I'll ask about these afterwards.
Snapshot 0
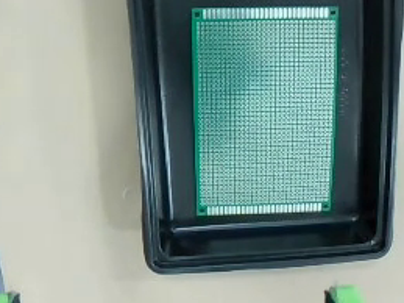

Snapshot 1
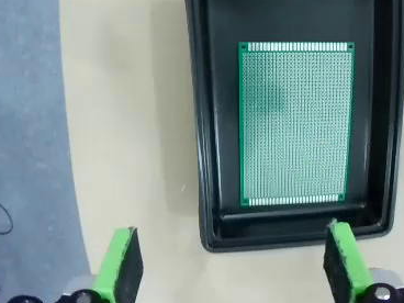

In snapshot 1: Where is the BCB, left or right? Right
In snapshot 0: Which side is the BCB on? Right
